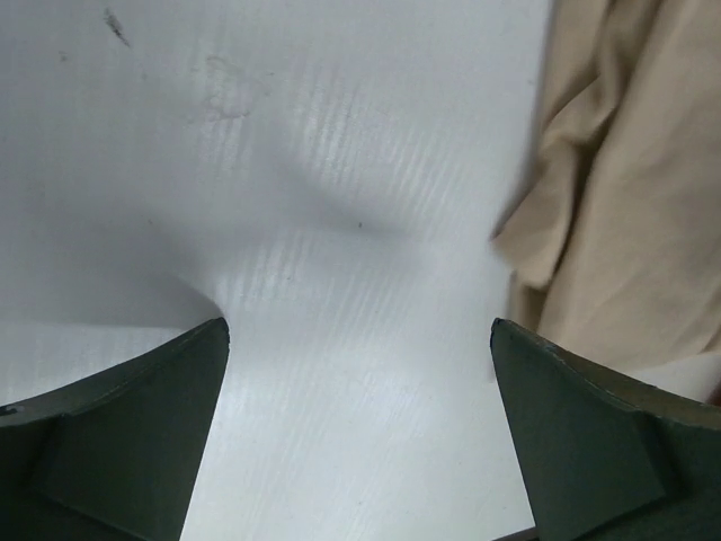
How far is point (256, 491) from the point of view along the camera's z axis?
0.20m

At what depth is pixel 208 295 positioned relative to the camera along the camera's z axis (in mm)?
141

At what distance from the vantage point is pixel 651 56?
166 millimetres

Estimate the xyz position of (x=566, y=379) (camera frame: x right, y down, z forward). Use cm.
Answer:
(4.3, 2.2, 9.4)

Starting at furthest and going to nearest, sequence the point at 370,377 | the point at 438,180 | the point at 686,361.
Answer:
the point at 686,361, the point at 370,377, the point at 438,180

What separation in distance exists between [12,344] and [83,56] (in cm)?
7.9

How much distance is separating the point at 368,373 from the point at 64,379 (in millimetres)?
111

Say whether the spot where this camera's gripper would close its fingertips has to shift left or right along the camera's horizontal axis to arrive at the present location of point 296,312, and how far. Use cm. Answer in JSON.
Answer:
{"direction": "left", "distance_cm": 2.2}

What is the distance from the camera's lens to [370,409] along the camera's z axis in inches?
8.03

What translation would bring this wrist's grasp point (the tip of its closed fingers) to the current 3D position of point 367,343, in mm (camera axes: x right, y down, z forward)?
(3, 10, 33)

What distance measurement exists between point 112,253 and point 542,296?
183mm

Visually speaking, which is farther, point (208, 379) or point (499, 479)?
point (499, 479)

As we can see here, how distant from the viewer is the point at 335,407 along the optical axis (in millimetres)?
192

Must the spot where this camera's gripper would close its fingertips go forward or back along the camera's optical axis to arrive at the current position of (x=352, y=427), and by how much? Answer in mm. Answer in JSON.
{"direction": "forward", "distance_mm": 55}

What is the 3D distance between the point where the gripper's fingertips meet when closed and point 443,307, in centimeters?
5.7

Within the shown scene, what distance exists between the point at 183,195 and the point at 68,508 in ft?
0.26

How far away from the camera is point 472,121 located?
0.506ft

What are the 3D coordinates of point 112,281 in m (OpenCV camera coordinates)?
(-0.071, 0.001, 0.125)

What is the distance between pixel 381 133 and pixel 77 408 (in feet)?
0.36

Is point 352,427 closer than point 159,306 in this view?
No

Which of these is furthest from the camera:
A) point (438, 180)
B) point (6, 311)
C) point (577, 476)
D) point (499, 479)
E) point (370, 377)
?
point (499, 479)

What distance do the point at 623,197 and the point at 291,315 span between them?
0.524 ft

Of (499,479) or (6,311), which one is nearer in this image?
(6,311)

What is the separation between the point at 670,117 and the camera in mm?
191

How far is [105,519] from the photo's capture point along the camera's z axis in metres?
0.08

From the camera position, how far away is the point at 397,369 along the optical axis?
199mm

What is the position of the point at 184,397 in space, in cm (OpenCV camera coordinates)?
(-4.6, 3.1, 11.3)
